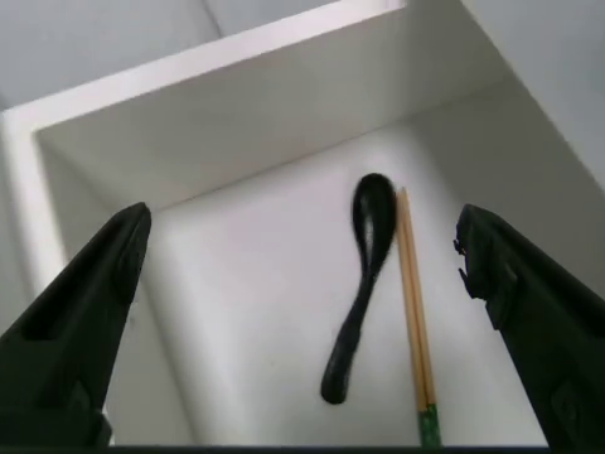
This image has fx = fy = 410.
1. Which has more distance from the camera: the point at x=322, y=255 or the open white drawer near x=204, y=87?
Checking the open white drawer near x=204, y=87 against the point at x=322, y=255, the farther from the camera turns out to be the point at x=322, y=255.
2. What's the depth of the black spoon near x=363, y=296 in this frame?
The camera is separated from the black spoon near x=363, y=296 by 30.4 cm.
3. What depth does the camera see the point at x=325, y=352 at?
Looking through the camera, the point at x=325, y=352 is about 29.8 cm away.
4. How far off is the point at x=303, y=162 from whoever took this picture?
From where the picture was taken, the point at x=303, y=162 is about 33.8 cm away.
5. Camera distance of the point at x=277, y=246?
From where the picture was taken, the point at x=277, y=246 is about 32.0 cm away.
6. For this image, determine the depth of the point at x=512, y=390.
From the viewpoint of this photo, the point at x=512, y=390 is 28.6 cm away.
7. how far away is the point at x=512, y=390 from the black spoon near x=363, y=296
The estimated distance from the point at x=512, y=390 to the black spoon near x=363, y=296 is 11.6 cm.
